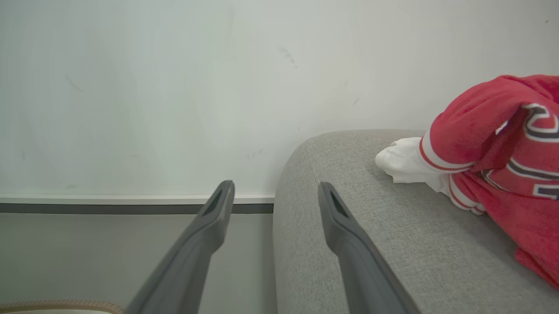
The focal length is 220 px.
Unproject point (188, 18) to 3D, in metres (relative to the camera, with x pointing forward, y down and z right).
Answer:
(0.363, -0.270, -0.155)

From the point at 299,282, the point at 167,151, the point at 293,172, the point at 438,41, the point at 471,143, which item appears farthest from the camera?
the point at 167,151

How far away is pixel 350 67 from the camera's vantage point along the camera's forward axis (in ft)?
1.396

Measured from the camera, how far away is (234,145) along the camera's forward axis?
51.3 centimetres

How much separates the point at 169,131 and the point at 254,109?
0.654 feet

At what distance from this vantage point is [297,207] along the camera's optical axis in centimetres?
26.7

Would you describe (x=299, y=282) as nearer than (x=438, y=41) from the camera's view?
Yes

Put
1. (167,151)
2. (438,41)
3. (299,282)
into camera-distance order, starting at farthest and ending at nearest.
1. (167,151)
2. (438,41)
3. (299,282)

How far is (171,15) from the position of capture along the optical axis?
1.173 feet

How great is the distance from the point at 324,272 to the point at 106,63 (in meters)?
0.513

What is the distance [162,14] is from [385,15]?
0.396 m

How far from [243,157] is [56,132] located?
42.1cm

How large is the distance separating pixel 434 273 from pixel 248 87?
0.419 metres

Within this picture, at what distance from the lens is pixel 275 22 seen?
0.374m

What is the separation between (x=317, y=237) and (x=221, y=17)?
15.55 inches

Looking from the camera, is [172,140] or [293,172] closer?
[293,172]

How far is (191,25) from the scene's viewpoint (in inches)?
14.52

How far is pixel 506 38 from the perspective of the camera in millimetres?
398

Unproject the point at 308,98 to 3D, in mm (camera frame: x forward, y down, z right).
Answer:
(458, -162, 66)

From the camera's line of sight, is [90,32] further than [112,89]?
No

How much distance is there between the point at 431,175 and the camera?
19.9cm

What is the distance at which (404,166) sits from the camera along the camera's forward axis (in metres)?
0.202

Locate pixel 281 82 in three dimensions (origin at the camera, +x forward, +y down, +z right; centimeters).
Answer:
(43.5, -18.7, 0.8)
